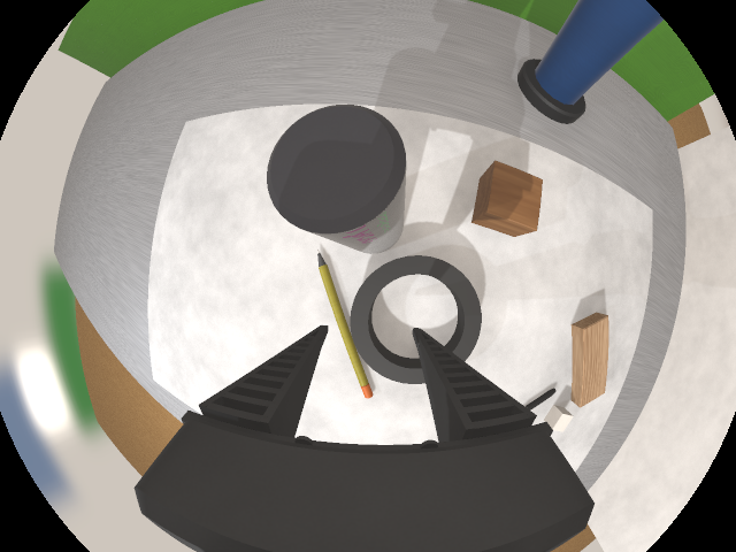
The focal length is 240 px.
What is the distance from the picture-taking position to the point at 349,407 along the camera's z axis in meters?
0.218

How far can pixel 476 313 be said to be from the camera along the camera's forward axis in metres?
0.176

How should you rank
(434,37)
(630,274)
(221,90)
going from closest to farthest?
(630,274) → (434,37) → (221,90)

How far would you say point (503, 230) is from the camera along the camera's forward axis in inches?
7.24

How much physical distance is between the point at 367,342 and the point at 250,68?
0.380 m

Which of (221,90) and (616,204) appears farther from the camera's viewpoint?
(221,90)

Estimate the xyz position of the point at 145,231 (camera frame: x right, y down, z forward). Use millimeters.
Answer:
(-335, -67, 254)

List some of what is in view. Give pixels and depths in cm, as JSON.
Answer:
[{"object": "cube", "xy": [558, 418], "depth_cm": 17.0}, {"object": "can", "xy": [342, 177], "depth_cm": 7.6}, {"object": "plug", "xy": [541, 399], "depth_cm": 18.4}, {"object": "pen", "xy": [344, 327], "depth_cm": 20.7}, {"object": "block", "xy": [507, 200], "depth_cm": 15.1}]

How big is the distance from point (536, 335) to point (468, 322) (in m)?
0.087

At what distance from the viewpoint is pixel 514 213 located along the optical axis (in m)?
0.151

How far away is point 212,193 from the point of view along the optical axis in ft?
0.762

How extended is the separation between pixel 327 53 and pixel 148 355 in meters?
0.504

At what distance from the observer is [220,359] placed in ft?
0.781

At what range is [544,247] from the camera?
7.38 inches

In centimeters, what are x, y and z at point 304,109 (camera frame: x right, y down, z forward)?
(-6.9, -17.9, 21.4)

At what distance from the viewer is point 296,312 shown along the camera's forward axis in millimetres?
221

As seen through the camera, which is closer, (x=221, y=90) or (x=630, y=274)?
(x=630, y=274)

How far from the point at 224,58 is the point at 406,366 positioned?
50.0cm
